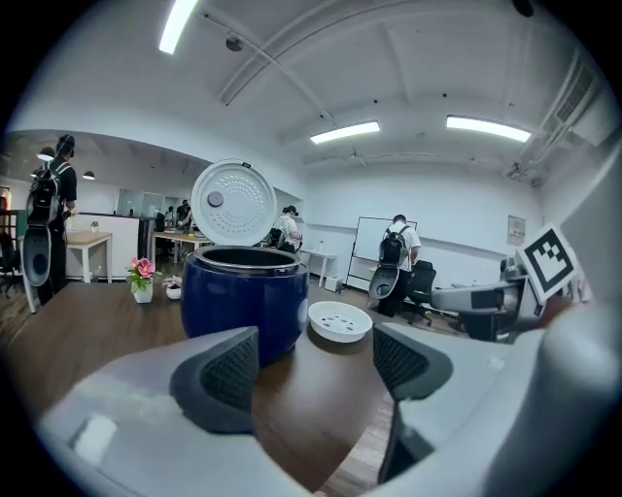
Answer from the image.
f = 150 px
The camera is separated from the cooker @ (244, 302) by 0.20 m.
The extra depth of pixel (440, 271) over pixel (360, 316) is 1.85 m.
Pixel (315, 268) and pixel (435, 157) differ in depth, and the closer of them is pixel (435, 157).
Pixel (301, 149) has a depth from the camera of 3.27 m.
Pixel (301, 149) and the cooker @ (244, 302) are 4.09 m apart.
